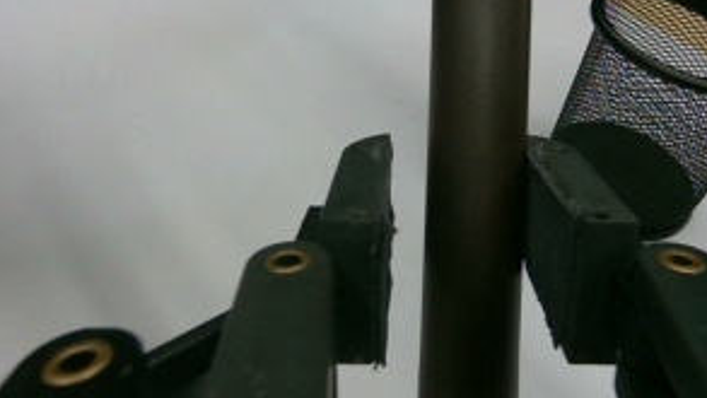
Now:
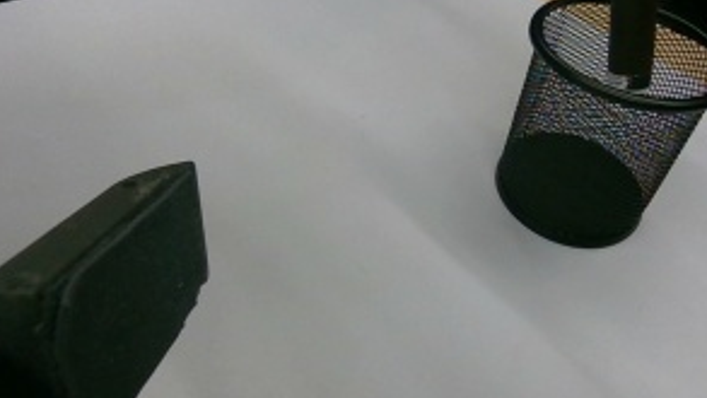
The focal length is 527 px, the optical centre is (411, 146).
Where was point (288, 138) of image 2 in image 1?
[322, 124]
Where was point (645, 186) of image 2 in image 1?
[698, 179]
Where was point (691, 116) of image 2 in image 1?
out of view
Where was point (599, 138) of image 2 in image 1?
[665, 127]
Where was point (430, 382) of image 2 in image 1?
hidden
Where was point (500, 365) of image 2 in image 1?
[556, 364]
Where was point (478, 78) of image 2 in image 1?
hidden
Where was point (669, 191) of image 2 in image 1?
out of view
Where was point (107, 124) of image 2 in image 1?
[135, 107]
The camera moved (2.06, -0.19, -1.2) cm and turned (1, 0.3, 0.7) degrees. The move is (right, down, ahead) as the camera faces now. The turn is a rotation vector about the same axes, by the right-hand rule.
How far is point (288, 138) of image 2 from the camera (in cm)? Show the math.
Same point in image 1: (322, 124)
Lens distortion: small
With the camera's turn undone = (322, 124) rotated by (-1, -0.3, -0.7) degrees = (319, 134)
Parallax in x = 319 - 288 = 31 px
Pixels from centre = 319 - 411 = -92 px
Depth = (focal length * move right - pixels from centre * move ahead) / parallax = (527 * 2.06 - (-92) * (-1.2)) / 31 = (1085.62 - 110.4) / 31 = 975.22 / 31 = 31.5 cm
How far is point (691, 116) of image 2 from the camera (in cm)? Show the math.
Same point in image 1: out of view, so can't triangulate
Depth by eye ≈ 21.2 cm
